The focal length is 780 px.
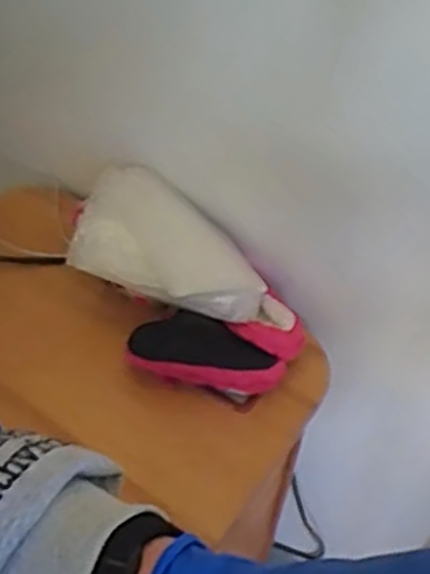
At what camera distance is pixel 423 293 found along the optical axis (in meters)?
0.872

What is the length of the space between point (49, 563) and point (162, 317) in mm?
533

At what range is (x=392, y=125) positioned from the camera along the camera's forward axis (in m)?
0.792

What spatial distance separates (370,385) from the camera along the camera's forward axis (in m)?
0.907

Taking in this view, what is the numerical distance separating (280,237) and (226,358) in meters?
0.149

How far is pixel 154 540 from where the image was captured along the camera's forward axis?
302mm

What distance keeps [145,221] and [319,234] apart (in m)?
0.202

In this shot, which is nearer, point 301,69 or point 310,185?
point 301,69

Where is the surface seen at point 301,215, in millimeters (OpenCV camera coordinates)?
(94, -78, 854)

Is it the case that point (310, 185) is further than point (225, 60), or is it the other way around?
point (310, 185)

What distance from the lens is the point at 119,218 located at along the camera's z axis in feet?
2.611

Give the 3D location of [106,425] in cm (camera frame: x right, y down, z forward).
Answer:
(-11.7, 14.7, 83.4)

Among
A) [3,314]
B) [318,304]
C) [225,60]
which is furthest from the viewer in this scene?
[318,304]

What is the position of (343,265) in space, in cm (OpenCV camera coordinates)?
(14.3, -2.5, 88.5)

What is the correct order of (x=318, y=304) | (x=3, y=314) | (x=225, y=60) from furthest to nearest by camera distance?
(x=318, y=304) > (x=3, y=314) > (x=225, y=60)

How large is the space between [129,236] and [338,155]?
232 mm

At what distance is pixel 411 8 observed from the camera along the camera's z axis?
2.287ft

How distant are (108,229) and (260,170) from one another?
169 mm

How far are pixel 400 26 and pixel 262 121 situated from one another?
15.3cm

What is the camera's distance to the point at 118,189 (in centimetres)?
80.5

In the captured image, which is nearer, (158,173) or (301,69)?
(301,69)

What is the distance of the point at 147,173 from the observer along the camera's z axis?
0.803 m

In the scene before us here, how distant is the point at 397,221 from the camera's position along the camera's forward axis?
2.798ft
